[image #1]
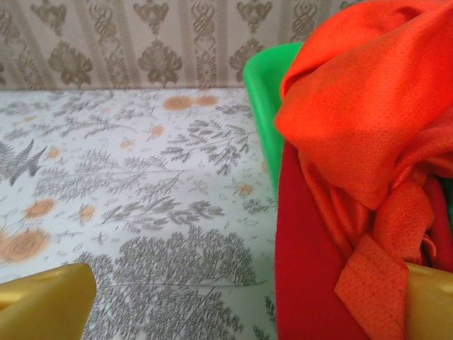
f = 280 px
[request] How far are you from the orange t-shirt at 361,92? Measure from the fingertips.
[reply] 3.1 inches
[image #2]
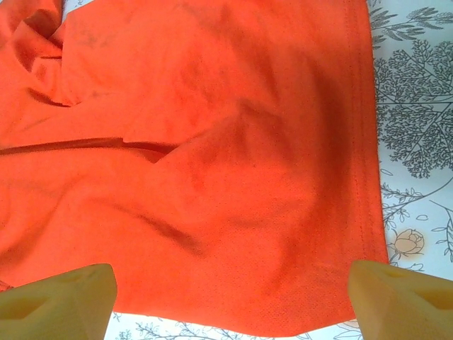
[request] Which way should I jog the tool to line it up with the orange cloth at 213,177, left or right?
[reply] Left
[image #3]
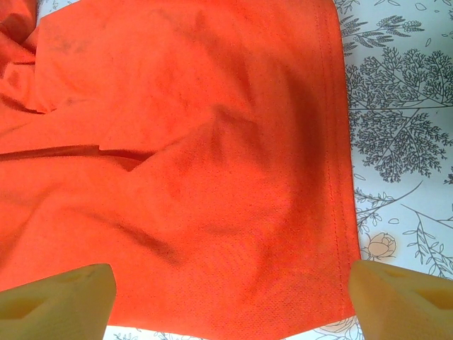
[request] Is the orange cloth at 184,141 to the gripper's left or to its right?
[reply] Left
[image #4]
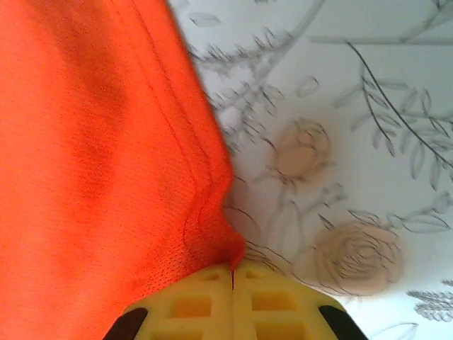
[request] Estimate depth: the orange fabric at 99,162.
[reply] 3.9 inches
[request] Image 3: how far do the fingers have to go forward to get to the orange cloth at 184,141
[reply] 6.3 inches
